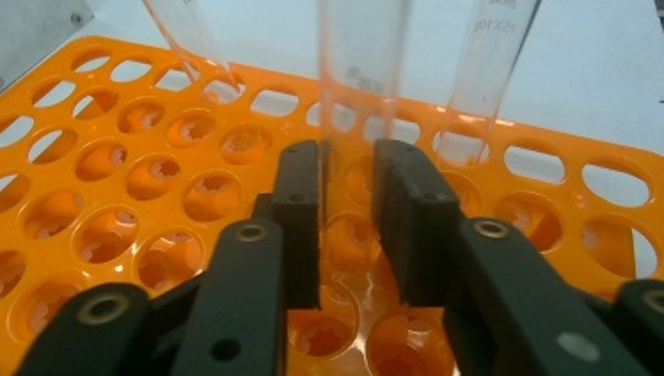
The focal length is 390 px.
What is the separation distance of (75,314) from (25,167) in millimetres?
102

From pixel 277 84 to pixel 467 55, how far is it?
7.0cm

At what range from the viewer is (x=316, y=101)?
14.0cm

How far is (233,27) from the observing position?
257mm

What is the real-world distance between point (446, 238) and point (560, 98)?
0.550ft

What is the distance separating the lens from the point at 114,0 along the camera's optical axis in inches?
11.24

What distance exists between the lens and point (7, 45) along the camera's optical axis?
0.224 meters

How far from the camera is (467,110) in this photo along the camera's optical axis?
0.119 meters

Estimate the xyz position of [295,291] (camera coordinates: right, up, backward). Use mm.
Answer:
(-7, -21, -78)

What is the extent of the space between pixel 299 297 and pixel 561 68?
0.213 meters

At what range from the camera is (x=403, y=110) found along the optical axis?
0.444 feet

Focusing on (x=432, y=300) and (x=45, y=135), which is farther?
(x=45, y=135)

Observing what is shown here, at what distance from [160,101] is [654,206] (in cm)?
16.2

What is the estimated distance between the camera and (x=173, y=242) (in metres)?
0.110

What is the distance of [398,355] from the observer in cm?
8.4

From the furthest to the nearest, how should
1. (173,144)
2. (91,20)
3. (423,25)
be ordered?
(91,20), (423,25), (173,144)

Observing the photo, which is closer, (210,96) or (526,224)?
(526,224)

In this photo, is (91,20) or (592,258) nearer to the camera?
(592,258)

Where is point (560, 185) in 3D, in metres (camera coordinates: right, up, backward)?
(0.066, 0.001, -0.114)

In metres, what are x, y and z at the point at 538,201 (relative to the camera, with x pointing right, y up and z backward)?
(0.059, -0.004, -0.112)

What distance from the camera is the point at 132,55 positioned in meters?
0.162

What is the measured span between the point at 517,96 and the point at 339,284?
16.7cm

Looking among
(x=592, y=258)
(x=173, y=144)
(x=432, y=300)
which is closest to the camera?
(x=432, y=300)
